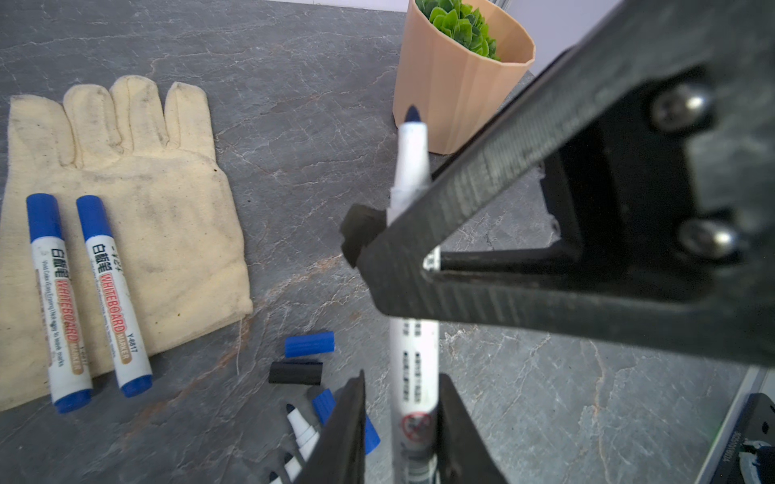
Operator: If a scanner read the photo column by column starting from the right, which would it reach first: the blue pen cap located at (305,345) or the cream work glove?
a. the cream work glove
b. the blue pen cap
Robot: b. the blue pen cap
Operator: So that the arms' paths don't cross, which object should the right-hand arm in the image handle, the blue pen cap located at (305,345) or the cream work glove?
a. the cream work glove
b. the blue pen cap
Robot: b. the blue pen cap
